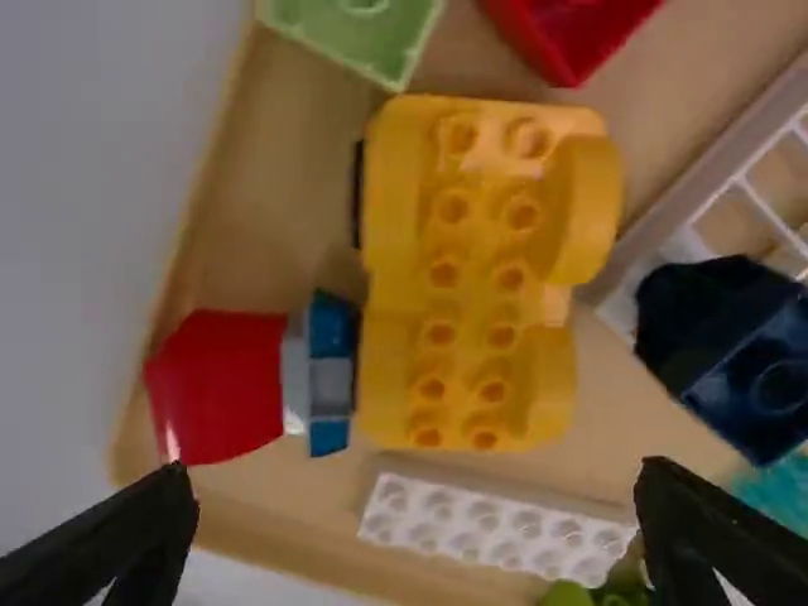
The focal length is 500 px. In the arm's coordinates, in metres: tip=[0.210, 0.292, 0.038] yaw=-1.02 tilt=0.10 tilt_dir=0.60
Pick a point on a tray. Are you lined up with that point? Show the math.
Tray: pixel (292, 164)
Going straight down, the gripper lands at: (417, 397)
Gap right in the picture ≈ -0.033 m
Gap up in the picture ≈ 0.055 m
Picture right, in the arm's axes = (cos(yaw), sin(yaw)) = (cos(-1.02), sin(-1.02)) = (0.523, -0.852)
Picture up, in the arm's axes = (-sin(yaw), cos(yaw)) = (0.852, 0.523)
Move = gap right * picture right + gap up * picture up = -0.033 * (0.523, -0.852) + 0.055 * (0.852, 0.523) = (0.030, 0.057) m
New position = tip + move = (0.210, 0.292) + (0.030, 0.057) = (0.240, 0.349) m
Length of the move = sqrt(0.030^2 + 0.057^2) = 0.064 m
Lined up (within 0.02 m)? 0.064 >= 0.02, so no
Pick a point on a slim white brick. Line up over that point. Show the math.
Slim white brick: pixel (493, 524)
Going straight down, the gripper lands at: (417, 397)
Gap right in the picture ≈ 0.027 m
Gap up in the picture ≈ -0.069 m
Picture right, in the arm's axes = (cos(yaw), sin(yaw)) = (cos(-1.02), sin(-1.02)) = (0.523, -0.852)
Picture up, in the arm's axes = (-sin(yaw), cos(yaw)) = (0.852, 0.523)
Move = gap right * picture right + gap up * picture up = 0.027 * (0.523, -0.852) + (-0.069) * (0.852, 0.523) = (-0.045, -0.059) m
New position = tip + move = (0.210, 0.292) + (-0.045, -0.059) = (0.165, 0.233) m
Length of the move = sqrt((-0.045)^2 + (-0.059)^2) = 0.074 m
Lined up already (within 0.02 m)? 0.074 >= 0.02, so no
